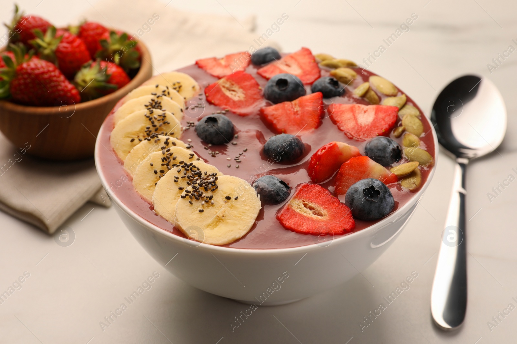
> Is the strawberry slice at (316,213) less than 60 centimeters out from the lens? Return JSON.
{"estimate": true}
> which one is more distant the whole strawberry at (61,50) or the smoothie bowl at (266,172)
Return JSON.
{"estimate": "whole strawberry"}
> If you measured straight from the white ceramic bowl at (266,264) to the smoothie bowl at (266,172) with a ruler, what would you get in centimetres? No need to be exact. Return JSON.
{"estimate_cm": 5}
